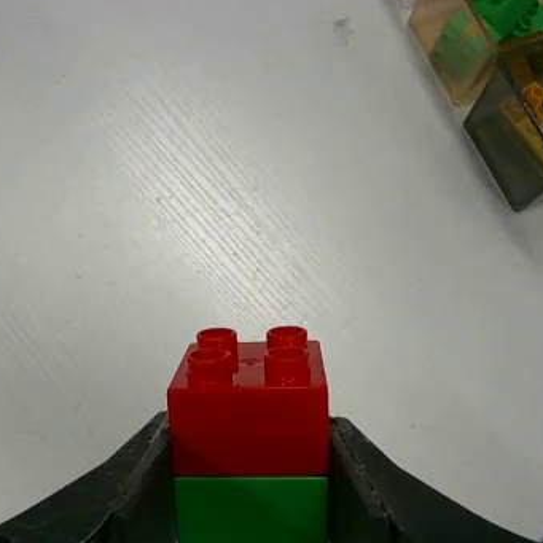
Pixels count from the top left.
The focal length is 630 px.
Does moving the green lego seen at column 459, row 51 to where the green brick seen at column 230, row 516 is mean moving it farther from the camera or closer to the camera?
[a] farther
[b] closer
[b]
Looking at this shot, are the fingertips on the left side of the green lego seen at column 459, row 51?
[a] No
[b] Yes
[b]
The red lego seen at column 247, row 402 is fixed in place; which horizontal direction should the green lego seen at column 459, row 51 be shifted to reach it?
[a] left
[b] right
[a]
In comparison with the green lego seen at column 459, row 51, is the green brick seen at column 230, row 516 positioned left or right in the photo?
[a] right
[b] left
[b]
